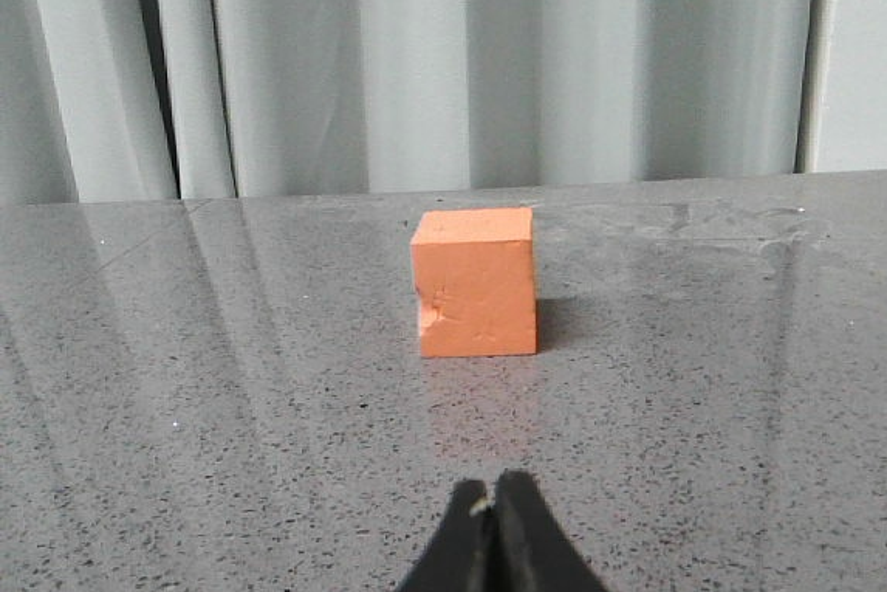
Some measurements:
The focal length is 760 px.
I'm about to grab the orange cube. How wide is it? About 0.058 meters.
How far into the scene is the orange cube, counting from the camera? Around 0.365 meters.
